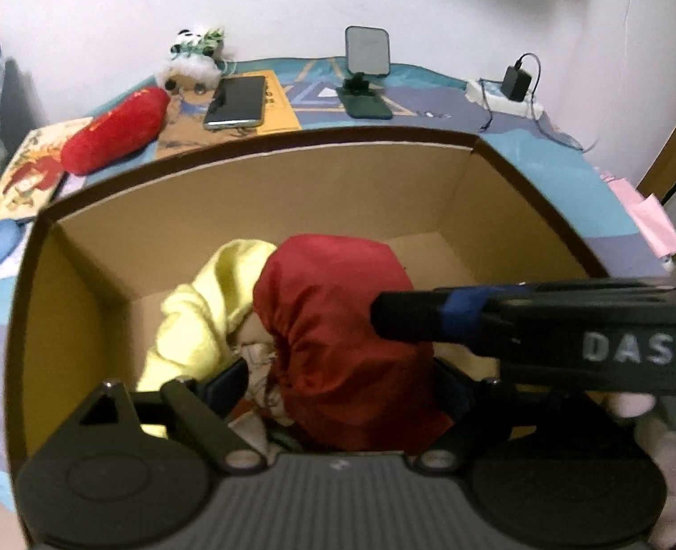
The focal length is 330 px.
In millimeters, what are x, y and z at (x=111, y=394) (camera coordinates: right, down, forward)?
(-69, 36, 79)

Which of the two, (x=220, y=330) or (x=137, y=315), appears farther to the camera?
(x=137, y=315)

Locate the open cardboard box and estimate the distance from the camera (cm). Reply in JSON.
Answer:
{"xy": [287, 185], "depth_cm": 21.9}

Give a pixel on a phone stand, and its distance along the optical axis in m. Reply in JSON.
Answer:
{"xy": [364, 69], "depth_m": 0.422}

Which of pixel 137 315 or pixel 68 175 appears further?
pixel 68 175

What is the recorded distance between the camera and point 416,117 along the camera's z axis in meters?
0.469

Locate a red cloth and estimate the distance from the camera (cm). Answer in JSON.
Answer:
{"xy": [332, 306], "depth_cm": 13.2}

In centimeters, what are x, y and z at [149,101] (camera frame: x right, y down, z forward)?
(-24.9, -23.0, 34.3)

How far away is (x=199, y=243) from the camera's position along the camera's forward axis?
0.218 meters

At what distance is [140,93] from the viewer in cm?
35.1

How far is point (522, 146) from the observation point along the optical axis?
0.453 metres

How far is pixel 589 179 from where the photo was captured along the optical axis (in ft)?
1.513

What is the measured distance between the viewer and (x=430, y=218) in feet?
0.971

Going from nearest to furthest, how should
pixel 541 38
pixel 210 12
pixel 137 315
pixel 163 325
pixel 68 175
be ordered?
pixel 163 325 < pixel 137 315 < pixel 68 175 < pixel 210 12 < pixel 541 38

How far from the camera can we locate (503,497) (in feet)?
0.144

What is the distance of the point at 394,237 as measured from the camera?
30.0cm

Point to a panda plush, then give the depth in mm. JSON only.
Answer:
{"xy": [194, 56], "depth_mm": 383}

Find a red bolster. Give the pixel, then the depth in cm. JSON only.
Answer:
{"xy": [113, 132], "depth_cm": 30.8}

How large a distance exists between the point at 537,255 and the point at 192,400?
0.755 ft

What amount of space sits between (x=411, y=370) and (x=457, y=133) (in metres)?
0.196

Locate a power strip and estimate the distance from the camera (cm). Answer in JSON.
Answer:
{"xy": [501, 104], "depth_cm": 52.9}

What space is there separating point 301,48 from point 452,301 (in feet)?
1.836

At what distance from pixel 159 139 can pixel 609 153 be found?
129.8cm
